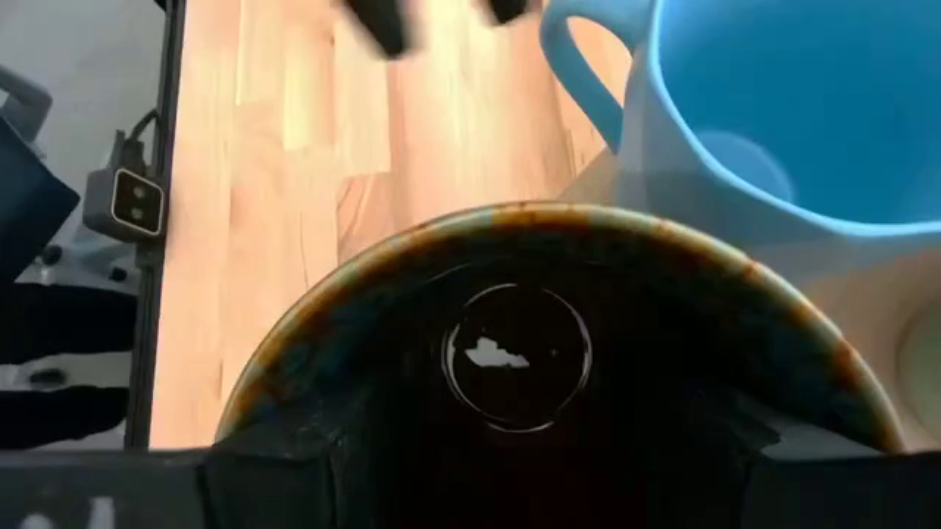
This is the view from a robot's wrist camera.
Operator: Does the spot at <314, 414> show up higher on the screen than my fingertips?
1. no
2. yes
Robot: 1
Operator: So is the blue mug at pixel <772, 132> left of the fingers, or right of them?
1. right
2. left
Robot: 1
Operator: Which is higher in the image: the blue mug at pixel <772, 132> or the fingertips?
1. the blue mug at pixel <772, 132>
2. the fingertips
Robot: 1
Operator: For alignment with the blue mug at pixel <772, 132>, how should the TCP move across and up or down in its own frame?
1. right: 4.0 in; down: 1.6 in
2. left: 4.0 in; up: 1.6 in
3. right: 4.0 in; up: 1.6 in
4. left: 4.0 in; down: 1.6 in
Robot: 3
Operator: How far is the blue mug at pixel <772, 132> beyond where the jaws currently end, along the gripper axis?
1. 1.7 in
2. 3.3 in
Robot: 2
